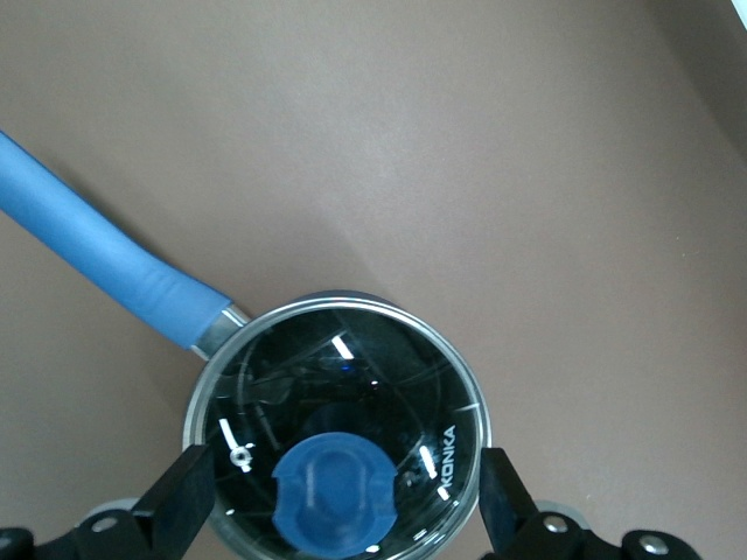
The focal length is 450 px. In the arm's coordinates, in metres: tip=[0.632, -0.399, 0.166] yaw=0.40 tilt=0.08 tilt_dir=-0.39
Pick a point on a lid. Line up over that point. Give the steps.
Lid: pixel (354, 368)
Spot straight below the gripper: (349, 357)
Error right in the image ≈ 0.002 m
Error up in the image ≈ -0.007 m
Image right, in the arm's axes = (cos(yaw), sin(yaw)) = (cos(0.40), sin(0.40)) = (0.921, 0.389)
Image up, in the arm's axes = (-sin(yaw), cos(yaw)) = (-0.389, 0.921)
Move = error right * image right + error up * image up = 0.002 * (0.921, 0.389) + (-0.007) * (-0.389, 0.921) = (0.005, -0.006) m
Target = tip + move = (0.632, -0.399) + (0.005, -0.006) = (0.637, -0.405) m
Distance to move = sqrt(0.005^2 + (-0.006)^2) = 0.008 m
Already lined up (within 0.02 m)? 0.008 < 0.02, so yes
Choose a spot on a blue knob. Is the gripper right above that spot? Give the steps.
Blue knob: pixel (335, 510)
Spot straight below the gripper: (349, 357)
Error right in the image ≈ -0.008 m
Error up in the image ≈ -0.049 m
Image right, in the arm's axes = (cos(yaw), sin(yaw)) = (cos(0.40), sin(0.40)) = (0.921, 0.389)
Image up, in the arm's axes = (-sin(yaw), cos(yaw)) = (-0.389, 0.921)
Move = error right * image right + error up * image up = -0.008 * (0.921, 0.389) + (-0.049) * (-0.389, 0.921) = (0.012, -0.048) m
Target = tip + move = (0.632, -0.399) + (0.012, -0.048) = (0.644, -0.447) m
Distance to move = sqrt(0.012^2 + (-0.048)^2) = 0.049 m
Lined up (within 0.02 m)? 0.049 >= 0.02, so no
